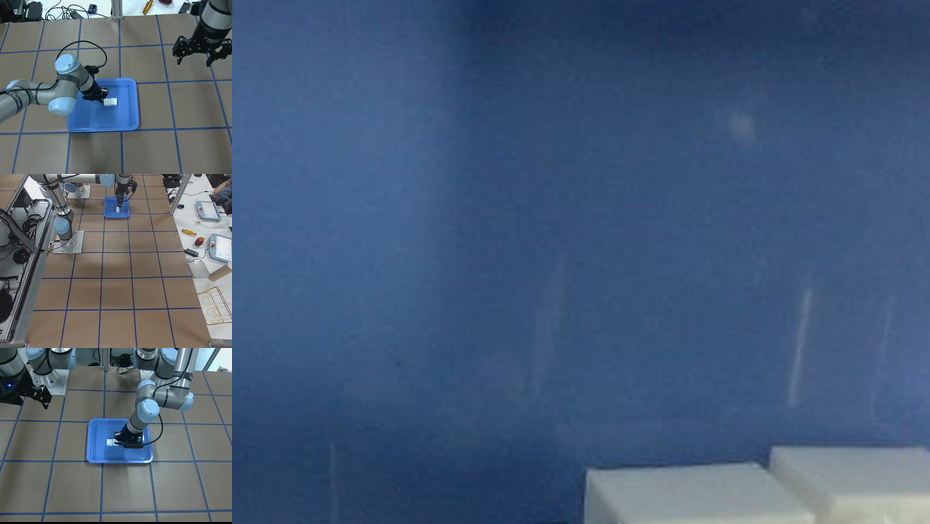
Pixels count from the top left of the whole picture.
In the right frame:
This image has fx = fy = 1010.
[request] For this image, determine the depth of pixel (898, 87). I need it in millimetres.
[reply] Around 175 millimetres
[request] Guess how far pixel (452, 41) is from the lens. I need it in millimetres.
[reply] Around 149 millimetres
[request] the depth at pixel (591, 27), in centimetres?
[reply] Around 15.5 centimetres
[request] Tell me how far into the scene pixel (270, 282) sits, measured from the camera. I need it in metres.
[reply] Around 0.149 metres
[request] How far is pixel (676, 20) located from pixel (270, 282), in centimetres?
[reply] Around 7.5 centimetres
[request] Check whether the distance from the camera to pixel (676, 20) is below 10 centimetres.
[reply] No
